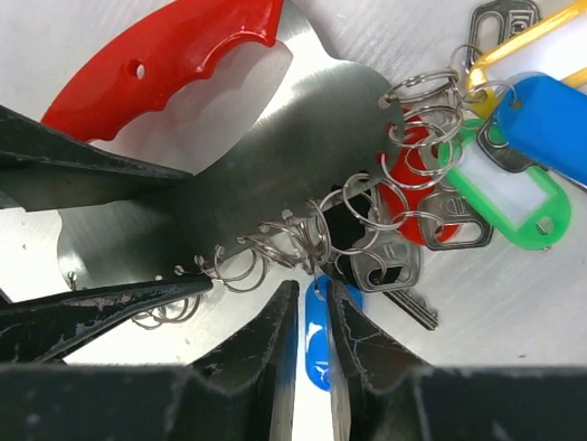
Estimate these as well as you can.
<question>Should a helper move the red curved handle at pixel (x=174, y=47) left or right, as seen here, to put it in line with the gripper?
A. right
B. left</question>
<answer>A</answer>
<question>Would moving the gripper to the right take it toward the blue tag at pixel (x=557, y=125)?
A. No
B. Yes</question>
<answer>B</answer>
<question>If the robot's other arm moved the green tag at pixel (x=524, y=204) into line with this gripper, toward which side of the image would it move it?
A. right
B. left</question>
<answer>B</answer>
